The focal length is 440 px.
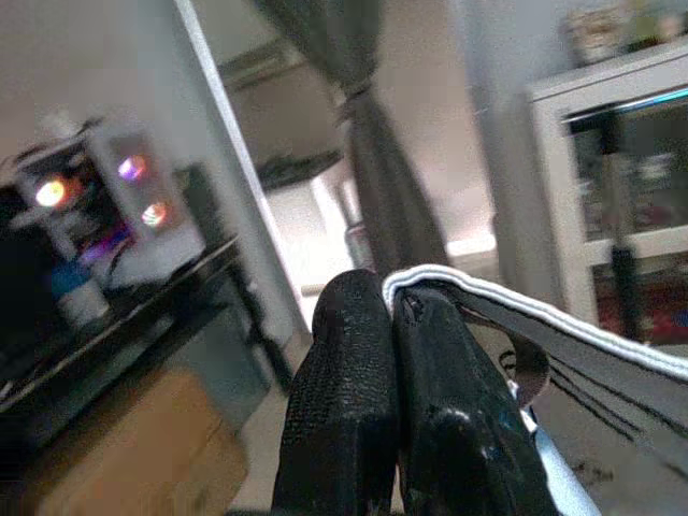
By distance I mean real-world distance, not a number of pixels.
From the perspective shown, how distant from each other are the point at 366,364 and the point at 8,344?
101.2 centimetres

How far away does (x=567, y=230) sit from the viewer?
99.9 centimetres

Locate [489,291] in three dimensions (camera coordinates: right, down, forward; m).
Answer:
(0.028, 0.007, 0.088)

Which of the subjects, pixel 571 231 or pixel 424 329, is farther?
pixel 571 231

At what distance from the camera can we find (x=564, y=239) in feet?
3.311

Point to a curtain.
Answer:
[376, 160]

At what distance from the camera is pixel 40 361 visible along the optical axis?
864 mm

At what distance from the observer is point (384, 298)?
3.31 inches

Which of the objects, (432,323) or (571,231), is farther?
(571,231)

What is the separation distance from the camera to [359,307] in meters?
0.078

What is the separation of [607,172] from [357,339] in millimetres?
557

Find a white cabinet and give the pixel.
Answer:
[602, 98]

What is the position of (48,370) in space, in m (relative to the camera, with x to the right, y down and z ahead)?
(-0.583, 0.219, 0.841)

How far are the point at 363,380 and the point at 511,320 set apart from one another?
40 mm

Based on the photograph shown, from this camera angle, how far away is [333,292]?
0.278ft

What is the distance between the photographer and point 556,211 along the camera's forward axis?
3.259 ft

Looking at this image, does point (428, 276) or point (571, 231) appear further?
point (571, 231)

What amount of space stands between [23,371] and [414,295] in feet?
3.328

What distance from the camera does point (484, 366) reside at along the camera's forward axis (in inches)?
2.49
